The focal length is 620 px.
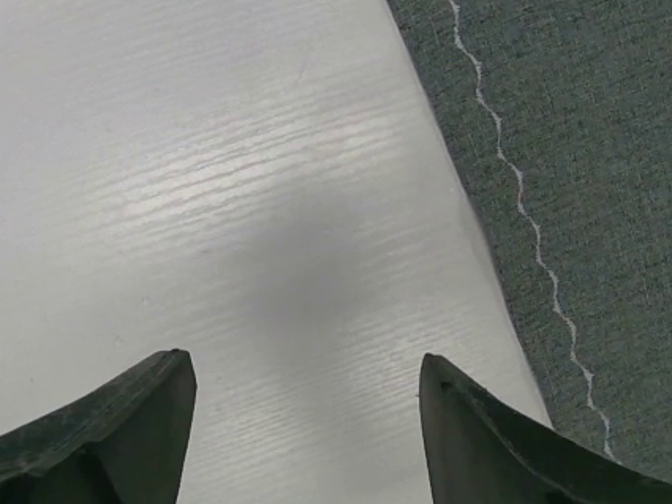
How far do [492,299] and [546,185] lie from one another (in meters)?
0.050

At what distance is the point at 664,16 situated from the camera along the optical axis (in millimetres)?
248

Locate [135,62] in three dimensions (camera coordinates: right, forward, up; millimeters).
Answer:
(-77, 241, 73)

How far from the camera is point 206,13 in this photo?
240 mm

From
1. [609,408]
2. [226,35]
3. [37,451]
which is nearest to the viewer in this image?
[37,451]

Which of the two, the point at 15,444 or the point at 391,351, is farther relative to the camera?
the point at 391,351

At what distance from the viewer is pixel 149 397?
0.363 feet

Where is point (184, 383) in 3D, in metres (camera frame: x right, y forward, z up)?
(-0.034, 0.138, -0.030)

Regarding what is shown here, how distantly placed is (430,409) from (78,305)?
6.84 inches

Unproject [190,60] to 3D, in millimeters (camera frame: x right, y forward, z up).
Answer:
(-56, 242, 73)

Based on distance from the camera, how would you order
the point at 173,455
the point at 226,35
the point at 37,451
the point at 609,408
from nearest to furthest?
the point at 37,451 < the point at 173,455 < the point at 226,35 < the point at 609,408

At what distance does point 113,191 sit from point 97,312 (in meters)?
0.049

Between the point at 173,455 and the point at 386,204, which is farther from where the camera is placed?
the point at 386,204

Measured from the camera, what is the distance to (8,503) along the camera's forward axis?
6.3cm

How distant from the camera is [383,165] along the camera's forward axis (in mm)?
249

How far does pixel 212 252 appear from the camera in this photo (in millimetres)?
249

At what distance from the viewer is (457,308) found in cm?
25.6

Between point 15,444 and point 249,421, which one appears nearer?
point 15,444

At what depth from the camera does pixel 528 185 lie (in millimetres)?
251

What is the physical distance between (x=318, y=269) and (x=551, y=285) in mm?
96

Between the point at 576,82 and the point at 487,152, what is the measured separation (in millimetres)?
44

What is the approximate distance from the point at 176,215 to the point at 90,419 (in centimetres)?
15.9

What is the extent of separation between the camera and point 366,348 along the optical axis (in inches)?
10.06
